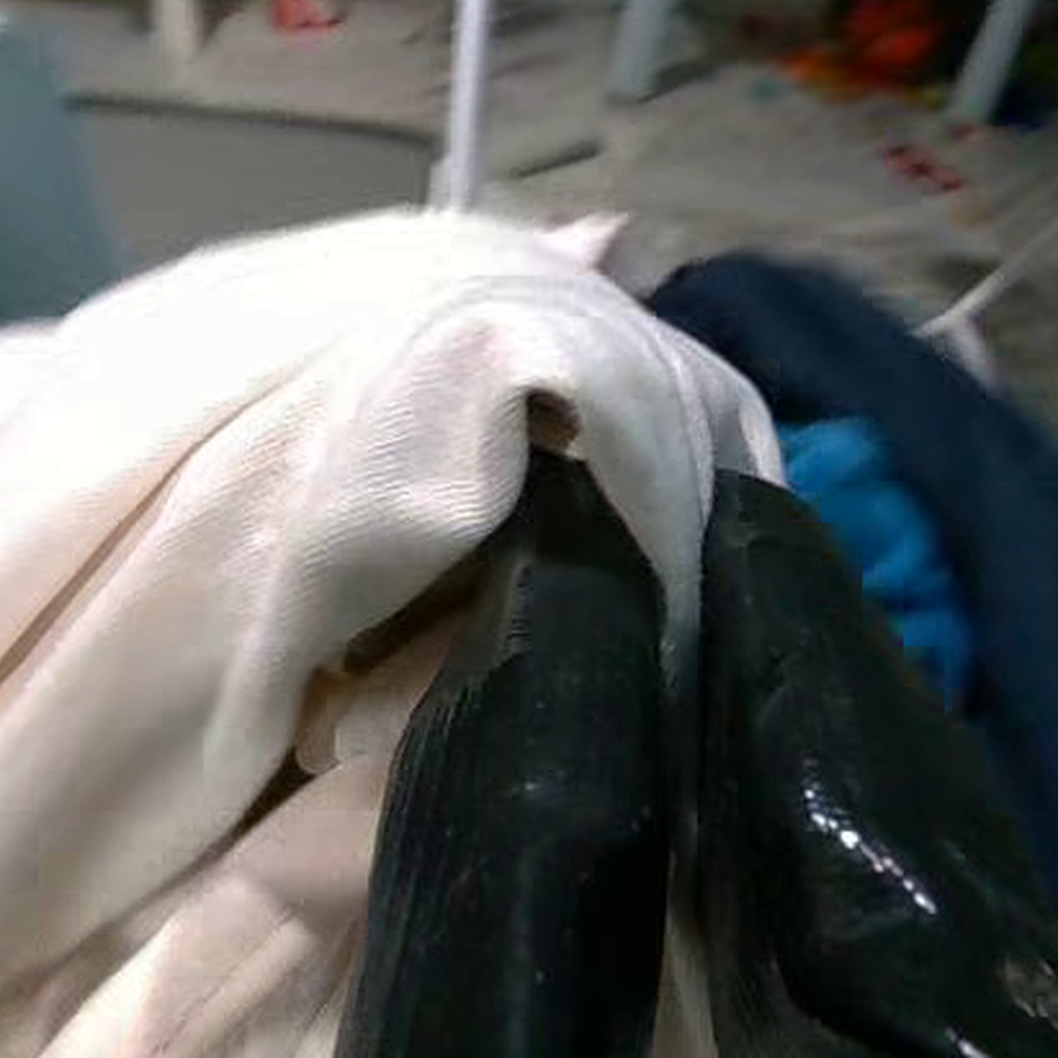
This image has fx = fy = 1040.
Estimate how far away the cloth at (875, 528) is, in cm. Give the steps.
True span ≈ 6.4 cm
Edges: (814, 425), (966, 679)
Span in the image = sqrt((966 - 814)^2 + (679 - 425)^2) = 296 px
Depth = focal length * true span / span in the image = 1040 * 6.4 / 296 = 22.5 cm
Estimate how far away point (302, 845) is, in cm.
9.1
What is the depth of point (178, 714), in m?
0.09
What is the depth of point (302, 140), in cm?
81.3
